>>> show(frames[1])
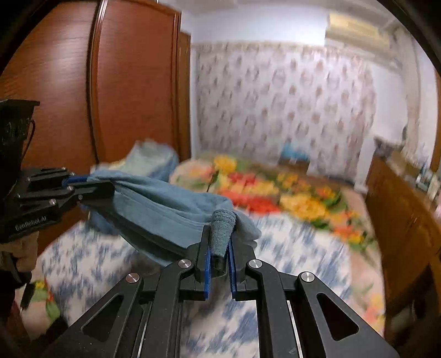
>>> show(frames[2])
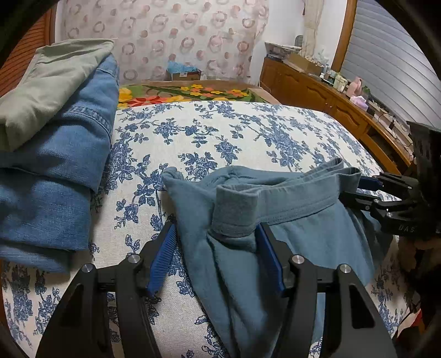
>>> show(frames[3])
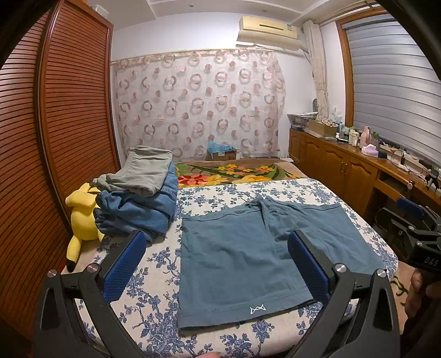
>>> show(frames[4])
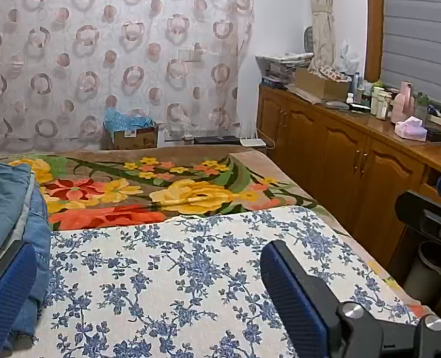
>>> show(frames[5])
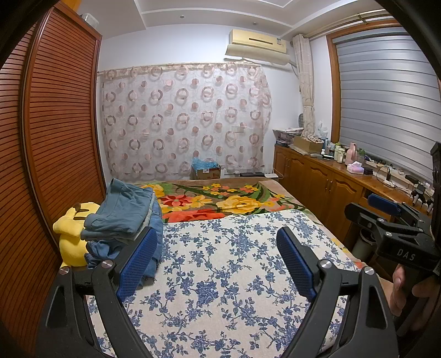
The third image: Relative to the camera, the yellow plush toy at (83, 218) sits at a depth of 49 centimeters.
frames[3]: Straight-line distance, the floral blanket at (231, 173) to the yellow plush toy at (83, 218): 104 centimeters.
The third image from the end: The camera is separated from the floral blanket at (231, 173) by 131 centimeters.
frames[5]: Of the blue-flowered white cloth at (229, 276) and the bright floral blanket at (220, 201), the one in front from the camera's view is the blue-flowered white cloth.
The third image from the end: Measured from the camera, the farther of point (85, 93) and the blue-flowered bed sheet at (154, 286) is point (85, 93).
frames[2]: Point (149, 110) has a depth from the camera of 24 centimeters.
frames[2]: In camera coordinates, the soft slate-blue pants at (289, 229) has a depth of 13 centimeters.
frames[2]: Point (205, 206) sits 12 centimeters from the camera.
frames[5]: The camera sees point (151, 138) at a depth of 194 centimeters.
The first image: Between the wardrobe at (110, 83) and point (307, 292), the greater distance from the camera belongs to the wardrobe at (110, 83).
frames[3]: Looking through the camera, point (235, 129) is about 206 centimeters away.
